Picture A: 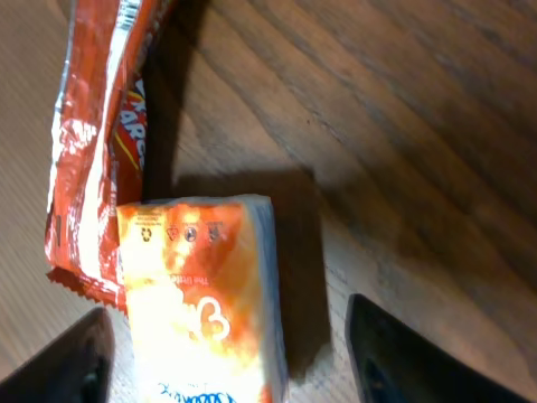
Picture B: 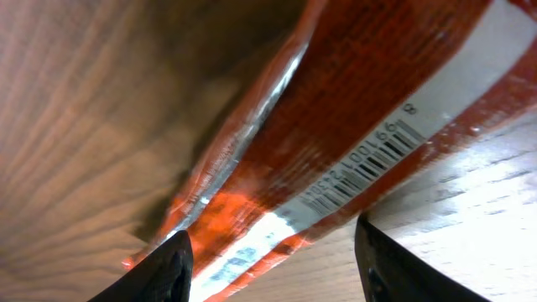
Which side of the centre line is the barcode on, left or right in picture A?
left

